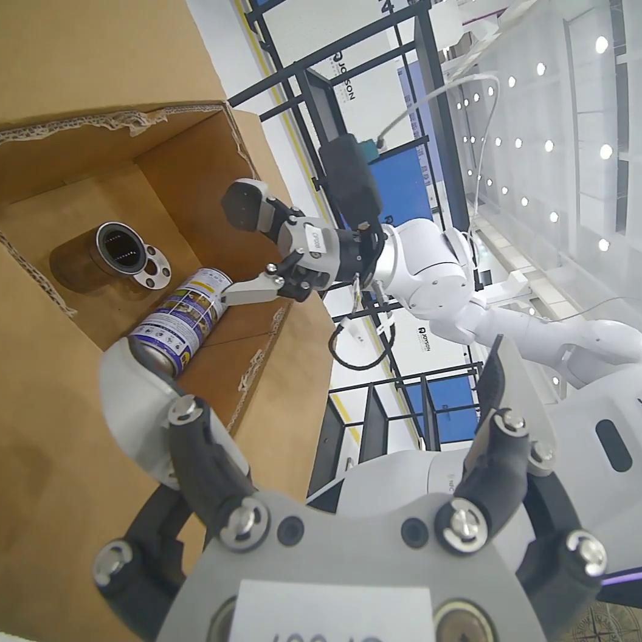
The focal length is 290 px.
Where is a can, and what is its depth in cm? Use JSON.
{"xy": [183, 317], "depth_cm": 32.7}
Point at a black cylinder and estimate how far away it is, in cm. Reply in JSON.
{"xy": [98, 257], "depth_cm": 24.3}
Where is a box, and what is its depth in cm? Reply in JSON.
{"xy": [183, 152], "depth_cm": 35.9}
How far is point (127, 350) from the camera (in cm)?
8.2
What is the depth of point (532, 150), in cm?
472.8
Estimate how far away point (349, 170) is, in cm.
20.9
